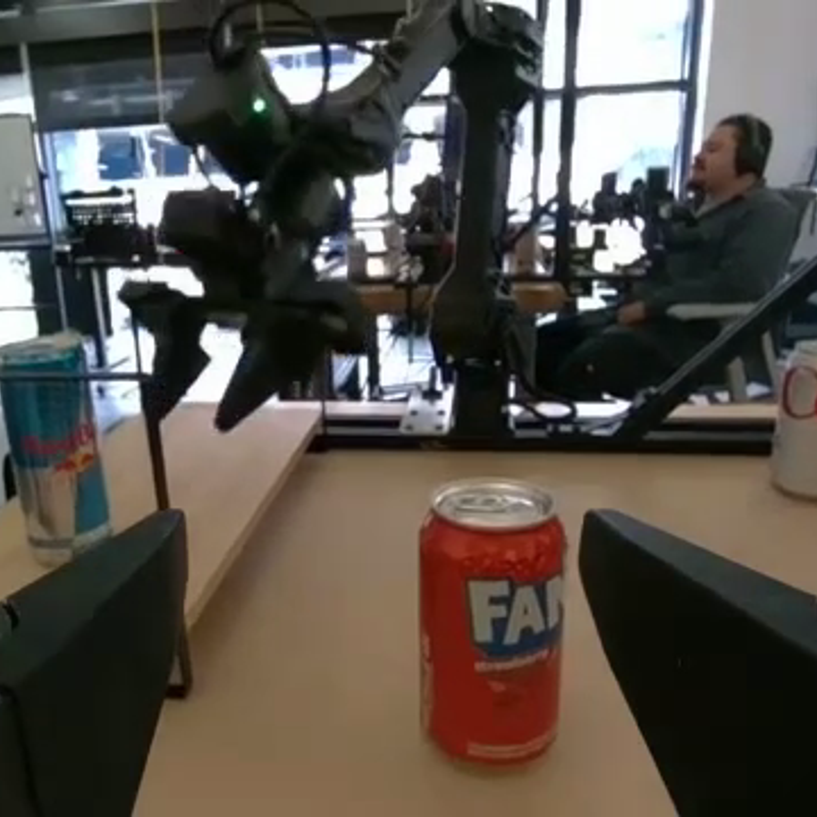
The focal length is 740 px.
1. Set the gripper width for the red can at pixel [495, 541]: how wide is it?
61 millimeters.
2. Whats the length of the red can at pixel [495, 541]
127 millimeters.
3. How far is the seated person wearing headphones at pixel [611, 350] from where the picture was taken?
2092 millimeters.
